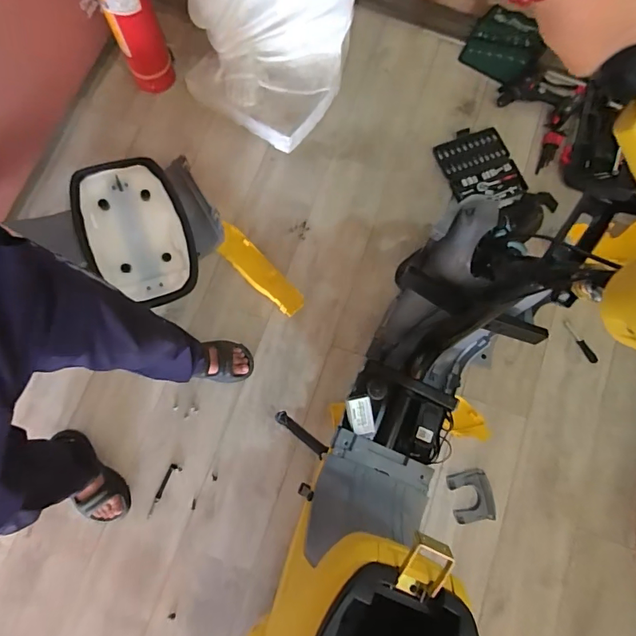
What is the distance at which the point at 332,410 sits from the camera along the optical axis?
124.2 centimetres

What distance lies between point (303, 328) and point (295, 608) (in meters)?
0.684

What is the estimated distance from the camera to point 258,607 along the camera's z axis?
117.8cm

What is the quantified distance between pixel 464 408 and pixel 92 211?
1102 mm

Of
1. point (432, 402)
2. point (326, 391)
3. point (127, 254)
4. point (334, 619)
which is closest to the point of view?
point (334, 619)

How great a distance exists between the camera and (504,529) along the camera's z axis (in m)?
1.252

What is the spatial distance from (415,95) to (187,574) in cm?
158.8

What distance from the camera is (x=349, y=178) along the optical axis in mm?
1406

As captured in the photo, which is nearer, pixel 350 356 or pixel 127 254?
pixel 127 254

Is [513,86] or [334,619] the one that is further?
[513,86]

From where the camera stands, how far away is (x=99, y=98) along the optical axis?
1.419 metres

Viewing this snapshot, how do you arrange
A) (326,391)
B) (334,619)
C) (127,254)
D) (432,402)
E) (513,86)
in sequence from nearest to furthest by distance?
1. (334,619)
2. (432,402)
3. (127,254)
4. (326,391)
5. (513,86)

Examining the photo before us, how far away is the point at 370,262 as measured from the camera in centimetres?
132.1

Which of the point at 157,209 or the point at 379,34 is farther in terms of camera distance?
the point at 379,34

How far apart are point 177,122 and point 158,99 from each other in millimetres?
106

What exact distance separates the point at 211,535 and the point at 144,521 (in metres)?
0.184

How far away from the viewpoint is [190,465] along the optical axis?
47.34 inches

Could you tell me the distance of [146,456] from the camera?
47.29 inches

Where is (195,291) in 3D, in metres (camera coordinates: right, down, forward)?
(-0.361, -0.077, 1.303)

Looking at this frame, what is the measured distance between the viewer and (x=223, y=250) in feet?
4.323

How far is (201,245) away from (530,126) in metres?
1.096

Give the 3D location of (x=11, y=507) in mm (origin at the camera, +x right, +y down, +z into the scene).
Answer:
(-433, 266, 624)

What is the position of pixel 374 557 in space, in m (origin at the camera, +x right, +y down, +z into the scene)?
(0.079, 0.335, 0.618)
